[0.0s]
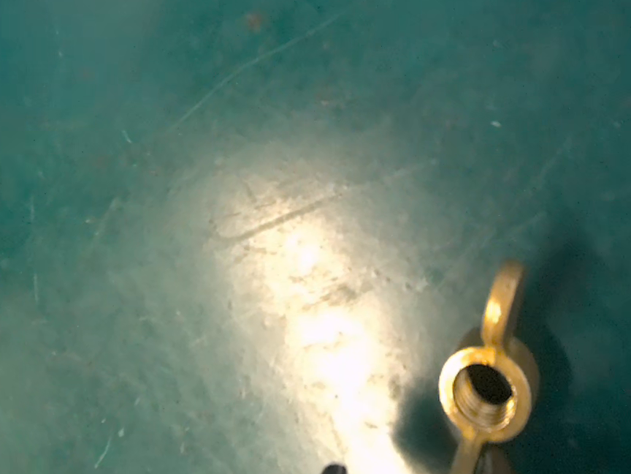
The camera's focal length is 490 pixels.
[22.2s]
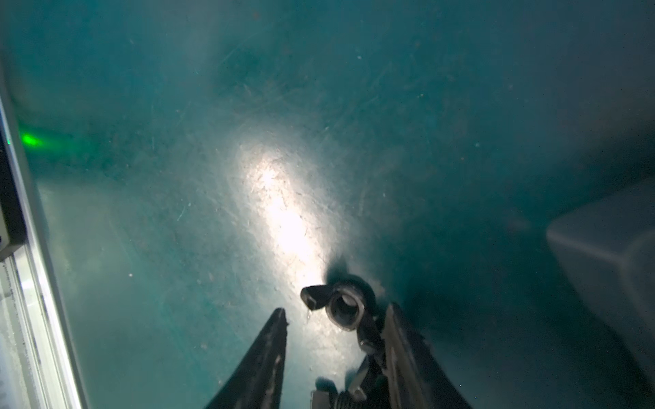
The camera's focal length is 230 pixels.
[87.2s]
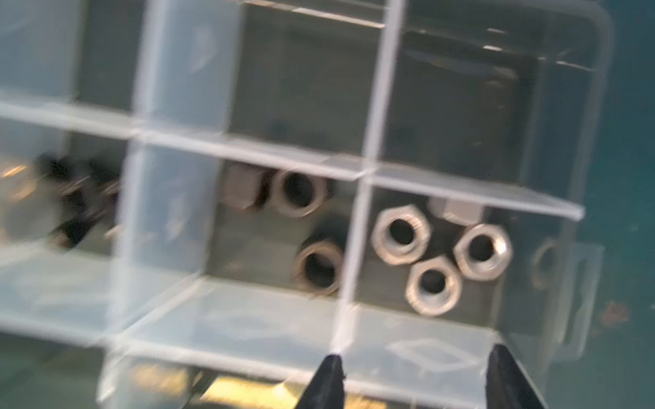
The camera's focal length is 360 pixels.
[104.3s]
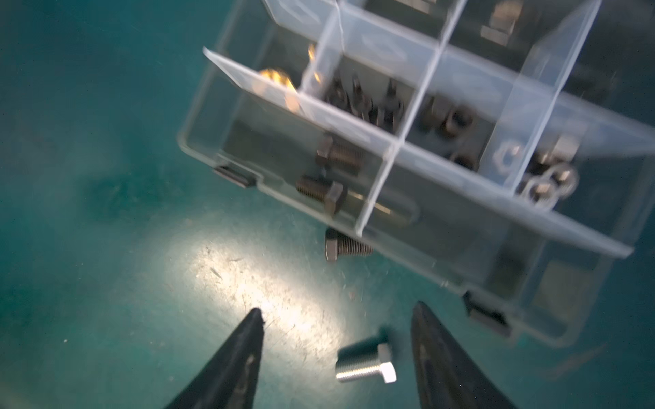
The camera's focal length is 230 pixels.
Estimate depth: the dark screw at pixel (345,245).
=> 189 mm or so.
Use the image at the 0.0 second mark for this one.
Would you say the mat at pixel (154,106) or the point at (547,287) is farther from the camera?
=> The mat at pixel (154,106), it's more distant.
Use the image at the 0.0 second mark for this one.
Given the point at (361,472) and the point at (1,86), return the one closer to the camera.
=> Going with the point at (361,472).
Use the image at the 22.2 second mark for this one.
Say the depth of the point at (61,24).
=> The point at (61,24) sits about 182 mm away.
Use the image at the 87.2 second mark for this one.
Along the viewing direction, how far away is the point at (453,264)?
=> That's 163 mm.
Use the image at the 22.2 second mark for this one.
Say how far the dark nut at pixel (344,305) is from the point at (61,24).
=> About 292 mm, straight-line.
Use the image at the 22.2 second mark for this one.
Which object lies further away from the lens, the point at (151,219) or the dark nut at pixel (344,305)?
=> The point at (151,219).
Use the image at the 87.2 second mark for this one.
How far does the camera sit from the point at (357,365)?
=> About 129 mm.
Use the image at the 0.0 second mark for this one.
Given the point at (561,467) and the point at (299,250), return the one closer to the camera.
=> It looks like the point at (561,467) is nearer.
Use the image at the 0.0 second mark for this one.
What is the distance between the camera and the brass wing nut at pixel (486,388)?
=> That's 95 mm.
